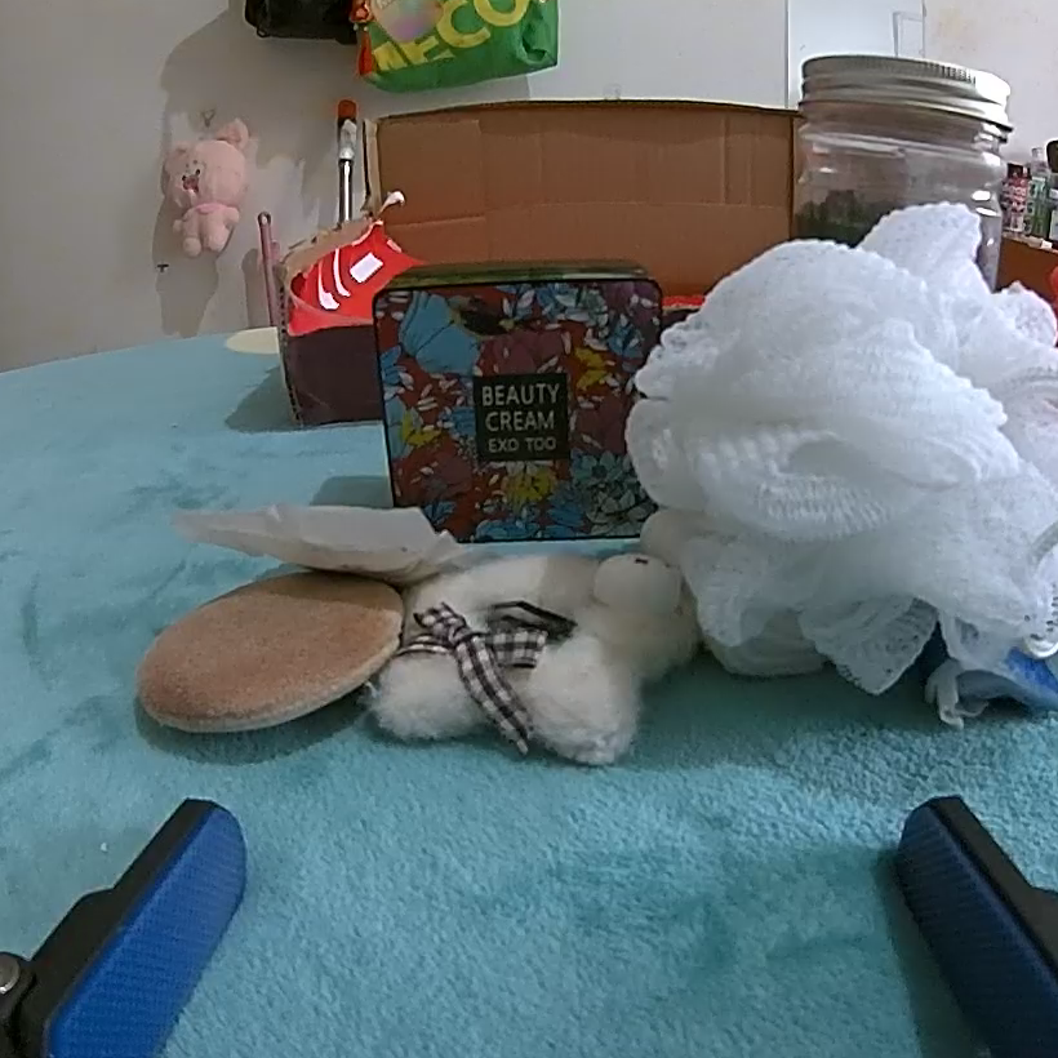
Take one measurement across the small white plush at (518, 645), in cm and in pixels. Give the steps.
True size ≈ 5.0 cm
Opposite edges: (406, 630), (676, 667)
Apparent size = √((676 − 406)² + (667 − 630)²) = 273 px
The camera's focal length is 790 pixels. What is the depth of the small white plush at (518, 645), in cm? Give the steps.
Distance = focal length × true size ÷ apparent size = 790 × 5.0 ÷ 273 = 14.5 cm
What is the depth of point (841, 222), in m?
0.17
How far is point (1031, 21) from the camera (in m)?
1.14
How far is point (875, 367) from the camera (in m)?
0.11
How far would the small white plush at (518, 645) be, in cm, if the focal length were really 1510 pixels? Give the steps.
Distance = focal length × true size ÷ apparent size = 1510 × 5.0 ÷ 273 = 27.7 cm
